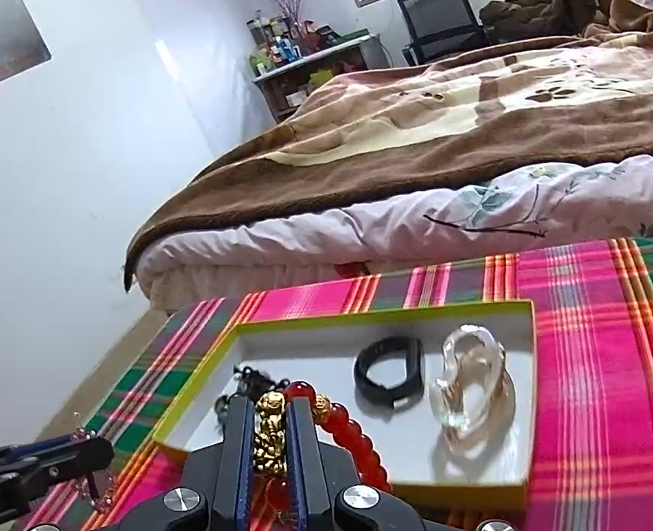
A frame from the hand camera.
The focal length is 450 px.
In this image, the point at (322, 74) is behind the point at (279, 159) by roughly 1.53 metres.
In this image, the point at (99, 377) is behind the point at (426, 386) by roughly 1.13 metres.
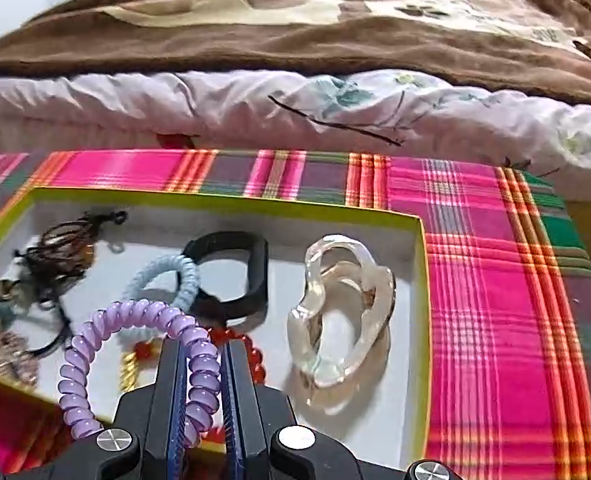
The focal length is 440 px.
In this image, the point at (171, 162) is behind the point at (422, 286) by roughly 0.14 metres.
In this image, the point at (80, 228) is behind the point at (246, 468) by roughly 0.21 metres.
